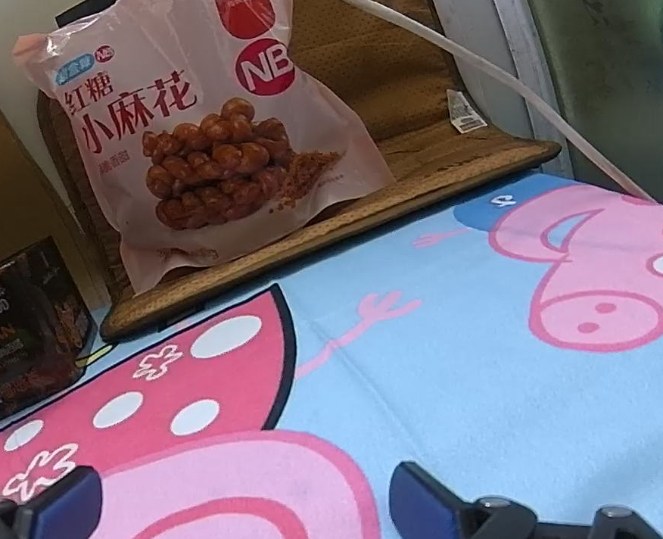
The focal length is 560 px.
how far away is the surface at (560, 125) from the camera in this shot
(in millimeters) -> approx. 289 mm
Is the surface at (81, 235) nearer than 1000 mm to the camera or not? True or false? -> true
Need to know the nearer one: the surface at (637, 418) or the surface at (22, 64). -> the surface at (637, 418)
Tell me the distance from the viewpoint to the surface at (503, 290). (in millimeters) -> approx. 237 mm
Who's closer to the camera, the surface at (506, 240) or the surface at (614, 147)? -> the surface at (506, 240)
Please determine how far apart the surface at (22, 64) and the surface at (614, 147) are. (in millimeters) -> approx. 499 mm
